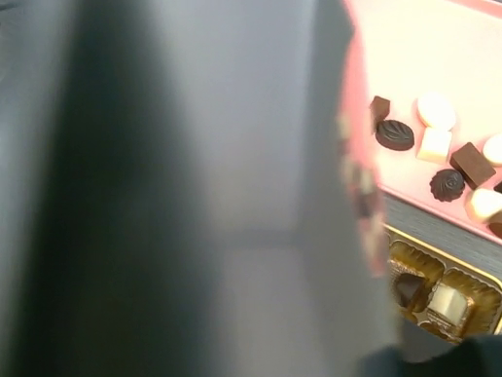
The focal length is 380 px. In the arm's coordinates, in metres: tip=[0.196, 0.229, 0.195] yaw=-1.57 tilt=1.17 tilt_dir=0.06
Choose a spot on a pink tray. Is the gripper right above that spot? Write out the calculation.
Pink tray: at (473, 51)
Spot straight below the gripper: (331, 315)
Error right in the image: about 0.141 m
Error up in the image: about 0.246 m
Image right, in the arm's axes = (cos(yaw), sin(yaw)) = (cos(-1.57), sin(-1.57)) = (0.001, -1.000)
Image up, in the arm's axes = (-sin(yaw), cos(yaw)) = (1.000, 0.001)
Move = error right * image right + error up * image up = 0.141 * (0.001, -1.000) + 0.246 * (1.000, 0.001) = (0.246, -0.141) m
Target = tip + move = (0.196, 0.229) + (0.246, -0.141) = (0.442, 0.088) m
Length of the move = sqrt(0.246^2 + (-0.141)^2) = 0.284 m
Lined up (within 0.02 m)? 0.284 >= 0.02, so no
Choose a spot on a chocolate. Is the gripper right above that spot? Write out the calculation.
Chocolate: at (469, 161)
Spot straight below the gripper: (331, 315)
Error right in the image: about 0.120 m
Error up in the image: about 0.125 m
Image right, in the arm's axes = (cos(yaw), sin(yaw)) = (cos(-1.57), sin(-1.57)) = (0.001, -1.000)
Image up, in the arm's axes = (-sin(yaw), cos(yaw)) = (1.000, 0.001)
Move = error right * image right + error up * image up = 0.120 * (0.001, -1.000) + 0.125 * (1.000, 0.001) = (0.125, -0.120) m
Target = tip + move = (0.196, 0.229) + (0.125, -0.120) = (0.321, 0.109) m
Length of the move = sqrt(0.125^2 + (-0.120)^2) = 0.173 m
Lined up (within 0.02 m)? 0.173 >= 0.02, so no
